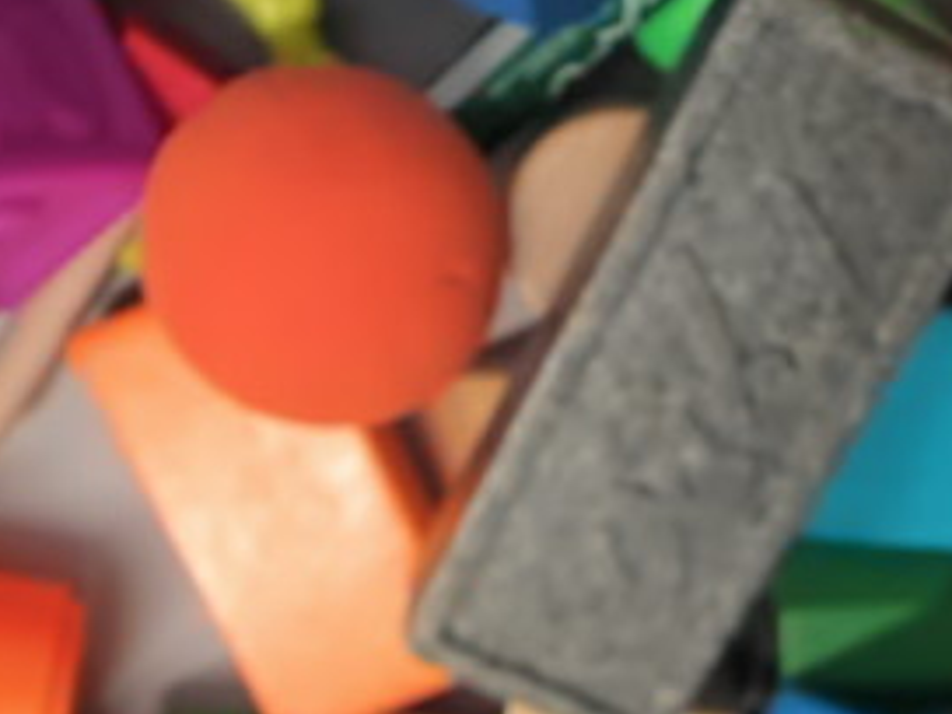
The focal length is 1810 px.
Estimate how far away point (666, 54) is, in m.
0.306
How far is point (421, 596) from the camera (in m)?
0.294
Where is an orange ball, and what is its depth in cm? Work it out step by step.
Pixel: (323, 222)
Edges: (145, 245), (505, 245)
Size in the image = 505 - 145 = 360 px
True size ≈ 5.5 cm
Depth = focal length × true size / size in the image = 1810 × 5.5 / 360 = 27.7 cm
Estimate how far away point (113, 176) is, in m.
0.291
